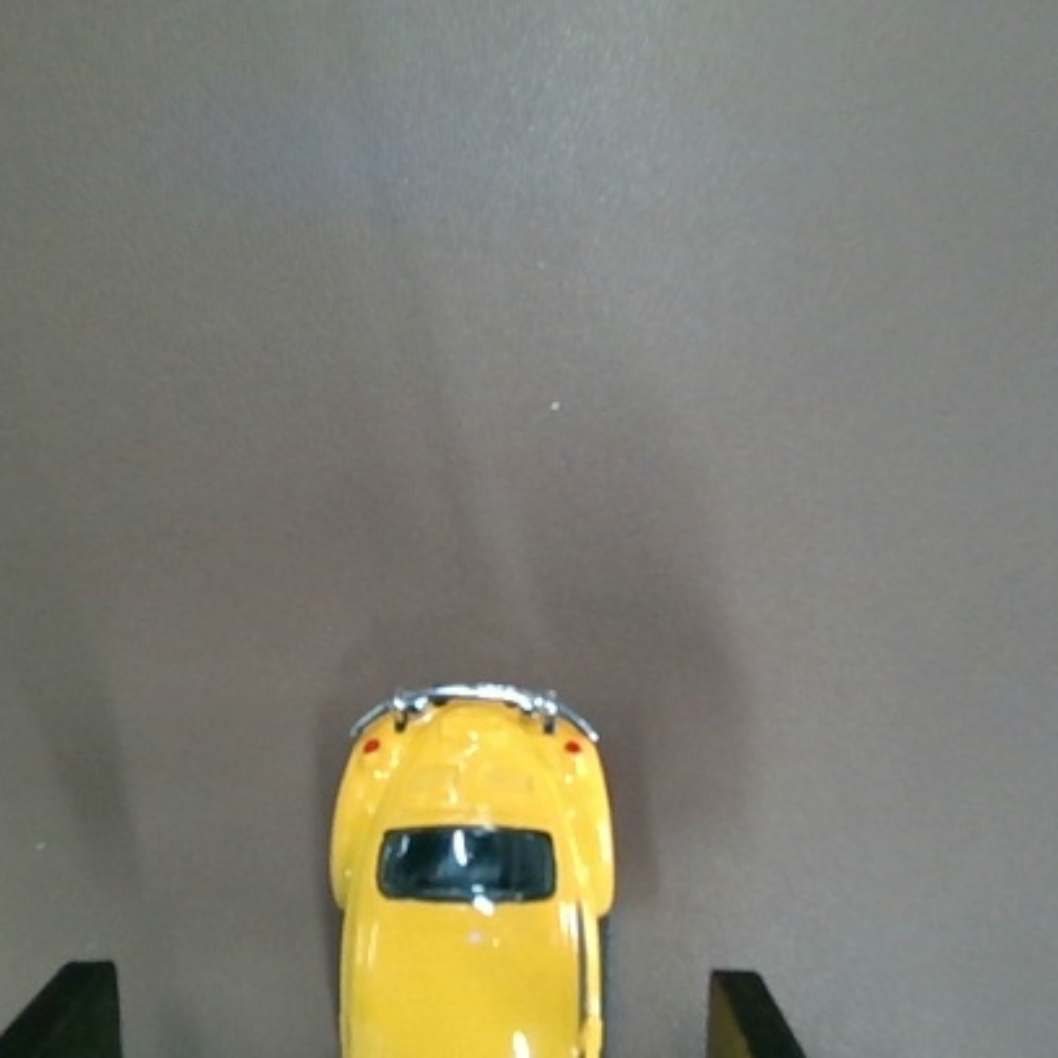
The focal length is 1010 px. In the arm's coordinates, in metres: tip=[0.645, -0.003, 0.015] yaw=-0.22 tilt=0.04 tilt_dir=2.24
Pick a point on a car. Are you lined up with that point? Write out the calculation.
Car: pixel (470, 1002)
Spot straight below the gripper: (422, 991)
Gap right in the image: about 0.008 m
Gap up in the image: about 0.006 m
Image right, in the arm's axes = (cos(yaw), sin(yaw)) = (cos(-0.22), sin(-0.22)) = (0.976, -0.218)
Image up, in the arm's axes = (-sin(yaw), cos(yaw)) = (0.218, 0.976)
Move = gap right * image right + gap up * image up = 0.008 * (0.976, -0.218) + 0.006 * (0.218, 0.976) = (0.009, 0.004) m
Target = tip + move = (0.645, -0.003) + (0.009, 0.004) = (0.654, 0.001) m
Distance to move = sqrt(0.009^2 + 0.004^2) = 0.010 m
Lined up (within 0.02 m)? 0.010 < 0.02, so yes
